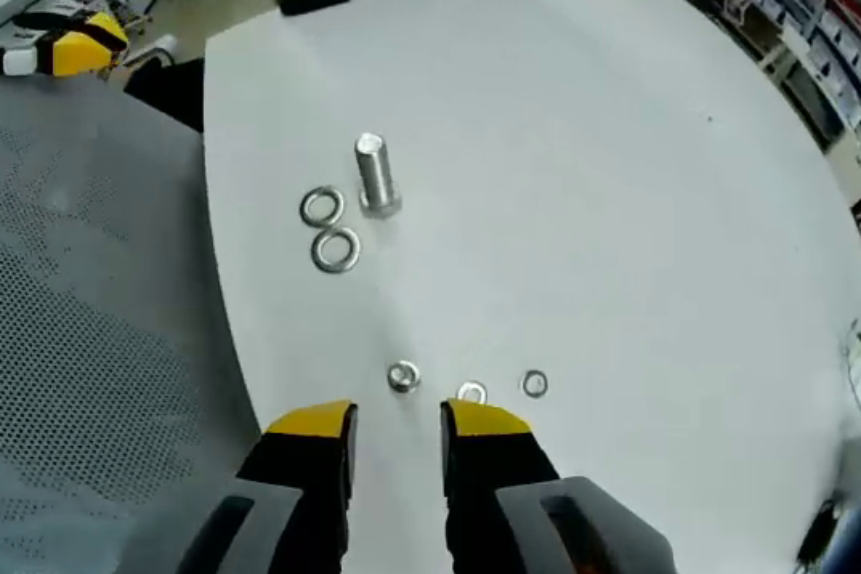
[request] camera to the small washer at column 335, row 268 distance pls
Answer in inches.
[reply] about 9.4in
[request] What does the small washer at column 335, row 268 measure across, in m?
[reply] about 0.036m
